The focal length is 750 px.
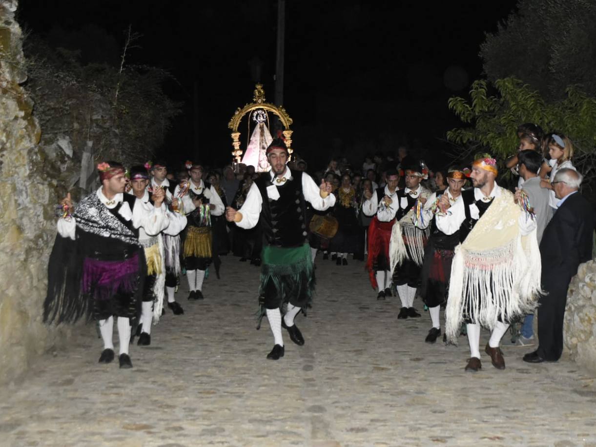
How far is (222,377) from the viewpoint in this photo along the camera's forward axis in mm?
6232

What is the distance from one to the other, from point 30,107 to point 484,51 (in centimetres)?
889

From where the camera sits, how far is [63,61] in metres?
12.8

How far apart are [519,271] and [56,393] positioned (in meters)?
3.87

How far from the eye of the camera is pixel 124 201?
6.49m

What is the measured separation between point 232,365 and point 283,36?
51.6 feet

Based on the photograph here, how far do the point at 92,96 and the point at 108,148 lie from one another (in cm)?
74

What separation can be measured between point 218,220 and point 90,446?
744 centimetres

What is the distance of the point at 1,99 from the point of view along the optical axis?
5.80m

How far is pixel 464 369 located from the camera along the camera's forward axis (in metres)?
6.46

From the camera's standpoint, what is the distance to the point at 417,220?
7260mm

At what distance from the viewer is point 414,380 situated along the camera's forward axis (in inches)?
242

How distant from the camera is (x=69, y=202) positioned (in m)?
6.02

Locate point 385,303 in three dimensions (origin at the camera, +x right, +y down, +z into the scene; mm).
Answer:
(1148, 1048, 9811)

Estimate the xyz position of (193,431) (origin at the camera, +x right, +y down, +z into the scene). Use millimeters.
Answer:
(-685, 1358, 4885)

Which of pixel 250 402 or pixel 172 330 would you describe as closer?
pixel 250 402

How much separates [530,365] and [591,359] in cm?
53

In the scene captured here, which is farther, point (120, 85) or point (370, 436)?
point (120, 85)

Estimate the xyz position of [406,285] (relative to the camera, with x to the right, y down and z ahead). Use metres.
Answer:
(1.27, 0.73, 8.77)

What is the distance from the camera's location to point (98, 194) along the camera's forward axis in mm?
6393

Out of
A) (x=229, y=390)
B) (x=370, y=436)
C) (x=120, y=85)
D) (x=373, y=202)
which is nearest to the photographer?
(x=370, y=436)

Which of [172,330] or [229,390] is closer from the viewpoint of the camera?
[229,390]

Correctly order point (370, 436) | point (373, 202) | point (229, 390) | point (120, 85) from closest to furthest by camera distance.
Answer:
point (370, 436), point (229, 390), point (373, 202), point (120, 85)
